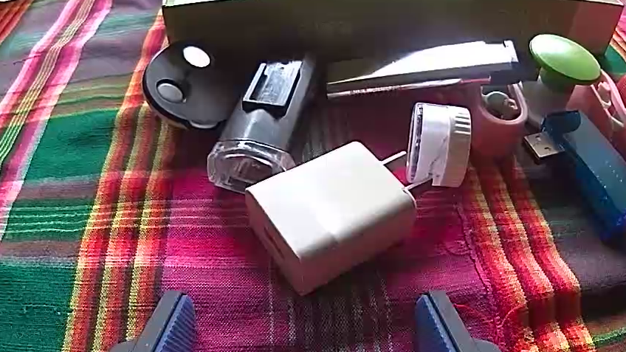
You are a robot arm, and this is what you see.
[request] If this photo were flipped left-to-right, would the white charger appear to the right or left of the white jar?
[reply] Right
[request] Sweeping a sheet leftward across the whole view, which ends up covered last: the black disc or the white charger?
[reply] The black disc
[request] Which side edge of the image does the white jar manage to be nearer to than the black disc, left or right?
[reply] Right
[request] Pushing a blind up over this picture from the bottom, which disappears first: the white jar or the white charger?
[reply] The white charger
